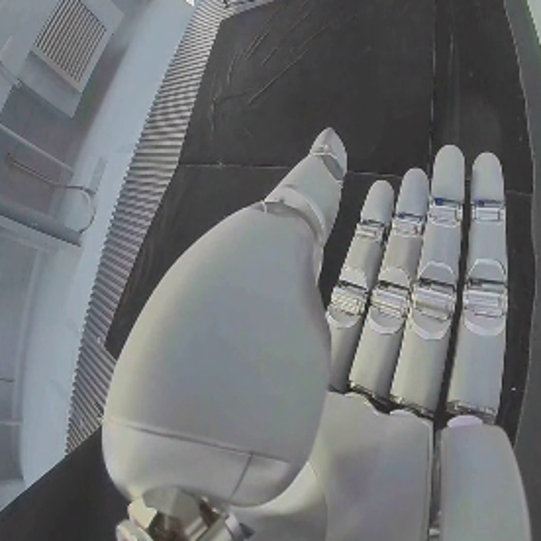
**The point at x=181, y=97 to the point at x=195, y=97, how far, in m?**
~0.135 meters

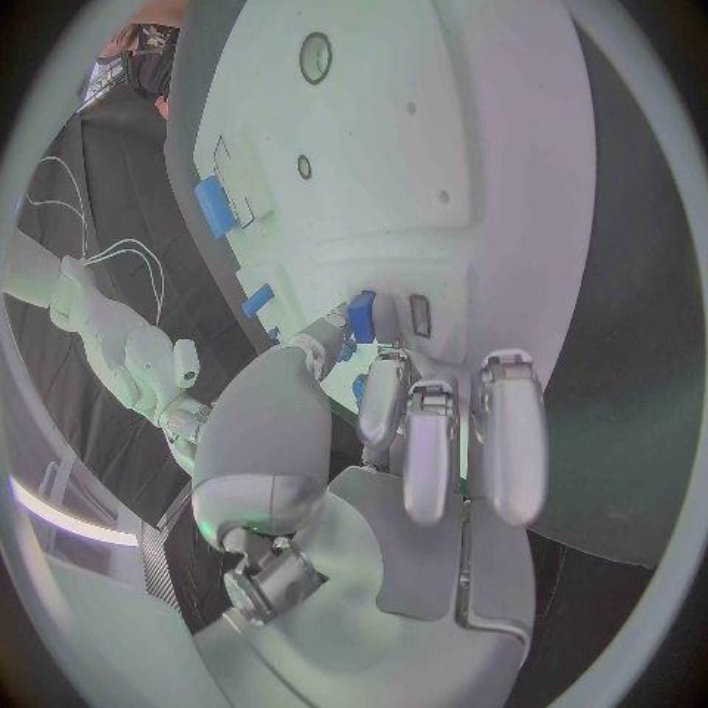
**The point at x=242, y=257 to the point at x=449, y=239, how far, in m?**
~0.274 meters

